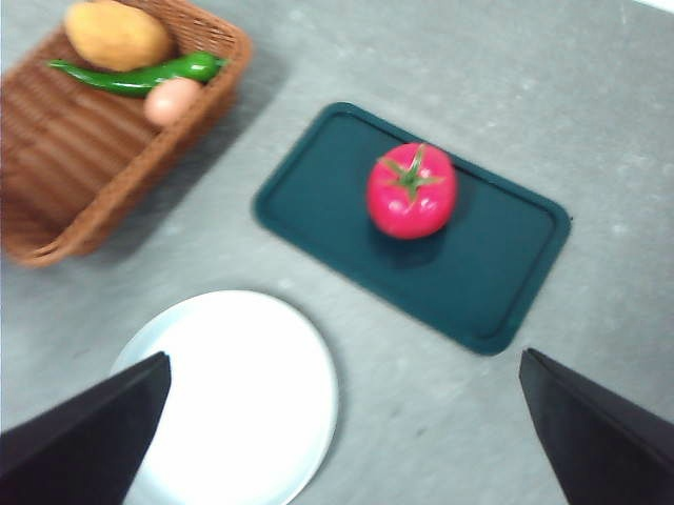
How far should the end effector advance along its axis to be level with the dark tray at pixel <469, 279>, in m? roughly 0.277 m
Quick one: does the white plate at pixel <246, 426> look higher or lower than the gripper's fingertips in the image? lower
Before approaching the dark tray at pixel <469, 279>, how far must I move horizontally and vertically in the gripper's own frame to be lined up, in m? 0.109 m to the right, 0.103 m down
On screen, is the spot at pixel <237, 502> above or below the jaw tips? below
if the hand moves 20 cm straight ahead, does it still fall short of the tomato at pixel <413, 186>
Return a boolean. true
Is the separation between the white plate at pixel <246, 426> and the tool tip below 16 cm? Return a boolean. false
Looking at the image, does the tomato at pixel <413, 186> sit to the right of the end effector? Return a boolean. true
